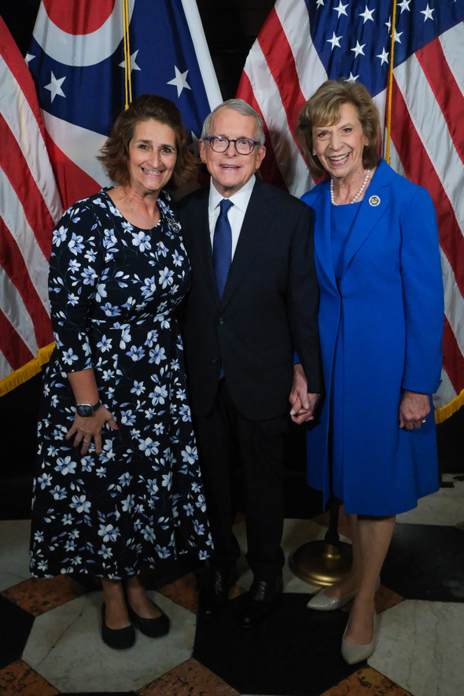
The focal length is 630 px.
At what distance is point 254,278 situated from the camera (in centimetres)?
194

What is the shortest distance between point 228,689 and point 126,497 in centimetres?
65

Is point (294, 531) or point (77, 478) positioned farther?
point (294, 531)

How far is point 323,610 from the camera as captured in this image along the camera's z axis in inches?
89.0

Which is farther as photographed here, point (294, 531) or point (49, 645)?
point (294, 531)

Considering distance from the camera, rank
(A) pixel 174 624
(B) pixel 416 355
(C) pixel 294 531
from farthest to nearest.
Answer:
(C) pixel 294 531
(A) pixel 174 624
(B) pixel 416 355

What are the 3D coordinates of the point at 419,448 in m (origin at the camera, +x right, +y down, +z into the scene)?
(0.59, 0.32, 2.00)

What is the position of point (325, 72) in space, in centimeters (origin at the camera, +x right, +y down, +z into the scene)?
(36, -107, 247)

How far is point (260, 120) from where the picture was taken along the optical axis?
1.97m

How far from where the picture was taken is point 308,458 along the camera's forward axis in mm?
2174

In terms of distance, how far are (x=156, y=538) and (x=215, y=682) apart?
469 mm

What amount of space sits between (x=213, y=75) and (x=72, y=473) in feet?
5.20

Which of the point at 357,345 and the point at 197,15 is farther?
the point at 197,15

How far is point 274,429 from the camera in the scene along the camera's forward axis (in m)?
2.08

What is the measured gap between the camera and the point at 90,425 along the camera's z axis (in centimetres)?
188

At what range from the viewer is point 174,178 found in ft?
6.88

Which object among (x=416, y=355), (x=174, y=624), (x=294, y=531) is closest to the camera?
(x=416, y=355)

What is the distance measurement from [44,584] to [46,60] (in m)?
2.03

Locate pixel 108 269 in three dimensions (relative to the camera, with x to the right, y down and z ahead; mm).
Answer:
(-352, -223, 1796)

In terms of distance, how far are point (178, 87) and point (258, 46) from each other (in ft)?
1.16

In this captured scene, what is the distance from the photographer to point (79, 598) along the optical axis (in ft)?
7.72

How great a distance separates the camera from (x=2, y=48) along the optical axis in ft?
7.74

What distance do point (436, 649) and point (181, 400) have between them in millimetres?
1164
